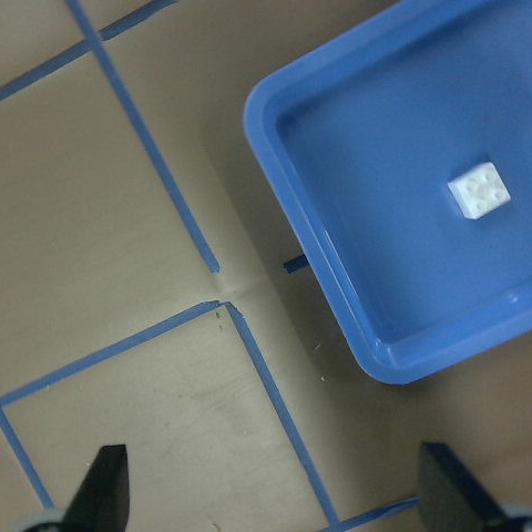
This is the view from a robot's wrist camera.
To bring the tool in line with the blue tray at pixel (x=437, y=89), nudge it right.
The up/down move of the end effector in its own frame that lines it up with the blue tray at pixel (x=437, y=89) is 17 centimetres up.
Depth-wise, along the approach, the blue tray at pixel (x=437, y=89) lies in front of the fingers by 27 centimetres.
